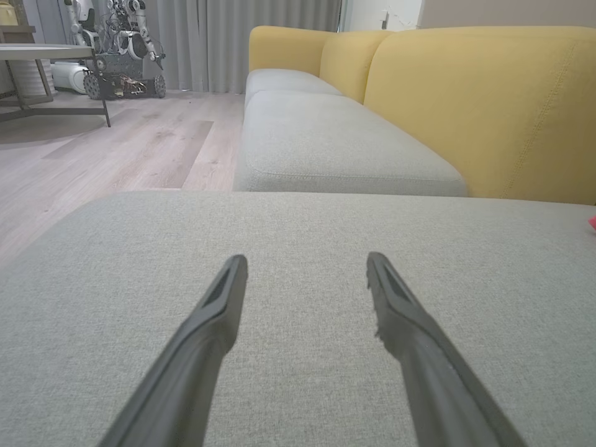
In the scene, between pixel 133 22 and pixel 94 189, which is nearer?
pixel 94 189

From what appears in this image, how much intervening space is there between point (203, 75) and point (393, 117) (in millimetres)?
2914

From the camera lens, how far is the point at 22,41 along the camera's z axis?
2.254m

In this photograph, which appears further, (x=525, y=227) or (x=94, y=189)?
(x=94, y=189)

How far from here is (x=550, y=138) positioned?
62.2 centimetres

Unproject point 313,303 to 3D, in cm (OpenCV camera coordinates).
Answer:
(1.4, 7.2, 26.7)

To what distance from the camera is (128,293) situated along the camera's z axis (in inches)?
10.63

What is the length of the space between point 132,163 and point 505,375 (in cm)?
166.9

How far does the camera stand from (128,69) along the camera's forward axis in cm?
286.4

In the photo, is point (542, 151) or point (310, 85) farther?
point (310, 85)

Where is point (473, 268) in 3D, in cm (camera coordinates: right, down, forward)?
(19.2, 4.9, 32.2)

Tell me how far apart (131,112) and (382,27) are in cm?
199.9

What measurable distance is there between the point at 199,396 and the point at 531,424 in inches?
9.65

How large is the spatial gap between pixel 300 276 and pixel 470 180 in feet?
2.230

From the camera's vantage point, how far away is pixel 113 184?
1.302m

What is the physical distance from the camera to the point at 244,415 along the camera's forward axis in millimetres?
189

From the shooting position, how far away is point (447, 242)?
364 millimetres

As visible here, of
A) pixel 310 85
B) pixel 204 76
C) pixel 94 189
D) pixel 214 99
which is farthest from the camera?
pixel 204 76

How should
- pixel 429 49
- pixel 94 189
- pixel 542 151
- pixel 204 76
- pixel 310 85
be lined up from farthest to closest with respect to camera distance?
pixel 204 76
pixel 310 85
pixel 94 189
pixel 429 49
pixel 542 151

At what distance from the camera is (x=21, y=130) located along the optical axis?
1827 mm

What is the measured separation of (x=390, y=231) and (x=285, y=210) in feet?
0.471

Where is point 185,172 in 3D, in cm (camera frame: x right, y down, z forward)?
(-53.3, -24.0, 145.5)

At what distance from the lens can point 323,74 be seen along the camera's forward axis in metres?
2.550
